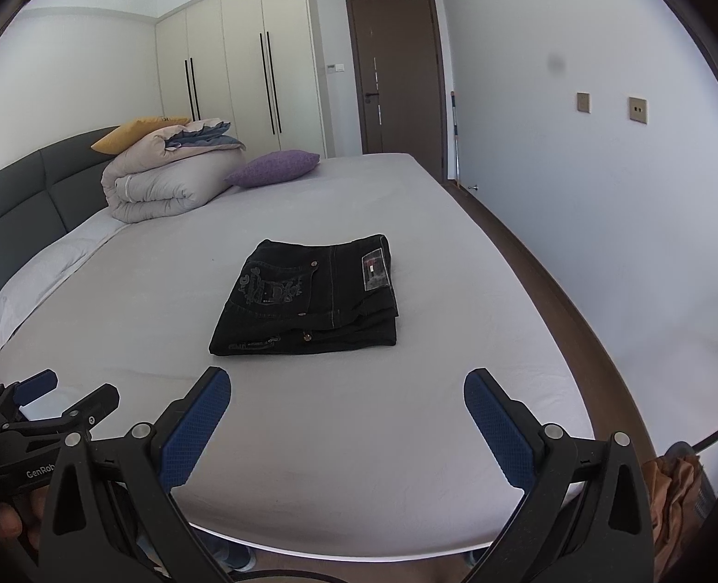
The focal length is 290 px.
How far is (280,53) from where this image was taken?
1682 mm

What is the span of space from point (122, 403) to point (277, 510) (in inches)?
11.12

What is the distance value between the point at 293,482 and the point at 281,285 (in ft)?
0.985

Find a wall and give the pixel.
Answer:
[609, 221]

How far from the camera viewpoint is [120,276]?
0.612 metres

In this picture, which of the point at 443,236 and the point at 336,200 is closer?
the point at 443,236

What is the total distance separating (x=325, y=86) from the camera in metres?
2.104

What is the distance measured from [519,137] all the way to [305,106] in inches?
66.26

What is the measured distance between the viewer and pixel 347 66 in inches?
85.68

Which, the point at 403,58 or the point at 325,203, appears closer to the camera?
the point at 325,203

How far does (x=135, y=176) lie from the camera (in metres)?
0.917

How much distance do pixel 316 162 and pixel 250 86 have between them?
156.0cm

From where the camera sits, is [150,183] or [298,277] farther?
[150,183]

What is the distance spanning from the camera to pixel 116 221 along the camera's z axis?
3.464 ft

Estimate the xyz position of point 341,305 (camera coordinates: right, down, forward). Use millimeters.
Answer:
(-25, 19, 397)

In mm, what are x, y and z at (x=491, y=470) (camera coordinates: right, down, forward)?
(128, 171, 214)

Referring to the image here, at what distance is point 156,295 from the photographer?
50.8cm

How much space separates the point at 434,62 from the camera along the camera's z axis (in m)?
2.098
